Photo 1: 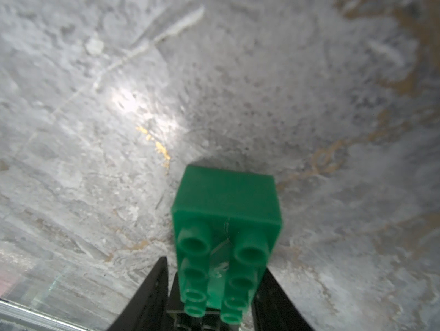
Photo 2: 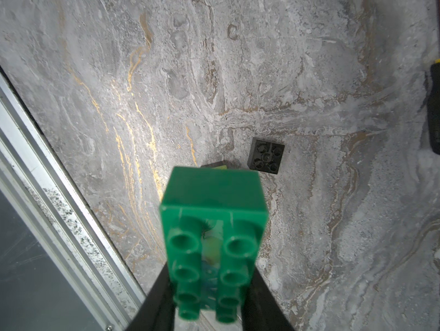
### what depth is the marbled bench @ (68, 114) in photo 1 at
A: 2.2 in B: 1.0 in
A

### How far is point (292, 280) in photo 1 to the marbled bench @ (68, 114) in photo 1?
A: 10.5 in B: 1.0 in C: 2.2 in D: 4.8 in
D

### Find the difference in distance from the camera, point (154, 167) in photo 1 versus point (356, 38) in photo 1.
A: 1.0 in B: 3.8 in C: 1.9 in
A

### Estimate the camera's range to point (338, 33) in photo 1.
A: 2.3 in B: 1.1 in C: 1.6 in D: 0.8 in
C

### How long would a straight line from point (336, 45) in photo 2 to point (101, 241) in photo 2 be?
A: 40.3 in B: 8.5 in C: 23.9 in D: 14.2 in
D

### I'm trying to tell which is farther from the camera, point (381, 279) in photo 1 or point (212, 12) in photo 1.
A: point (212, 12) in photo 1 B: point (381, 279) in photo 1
B

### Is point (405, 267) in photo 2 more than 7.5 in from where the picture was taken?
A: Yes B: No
A

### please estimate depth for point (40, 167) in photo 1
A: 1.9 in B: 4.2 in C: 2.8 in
C

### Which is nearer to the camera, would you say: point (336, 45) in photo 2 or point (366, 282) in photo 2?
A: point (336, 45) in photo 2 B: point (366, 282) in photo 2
A

